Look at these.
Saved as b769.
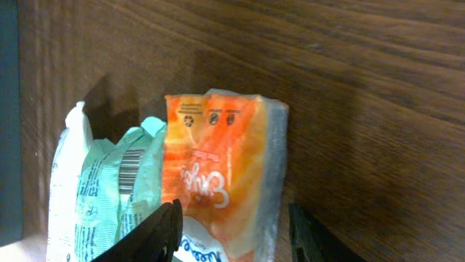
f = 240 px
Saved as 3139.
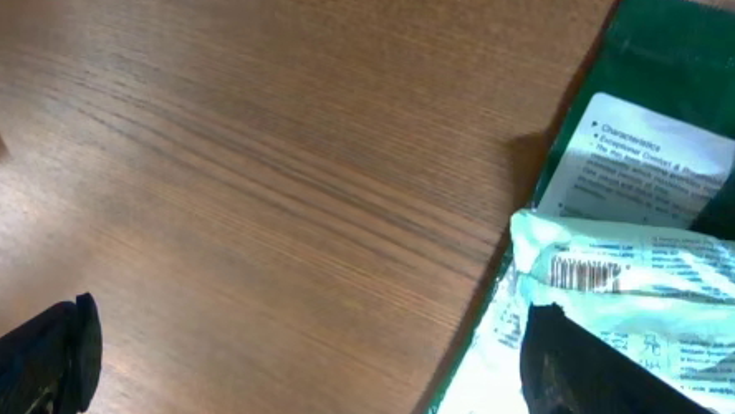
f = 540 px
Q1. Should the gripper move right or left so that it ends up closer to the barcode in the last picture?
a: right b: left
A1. a

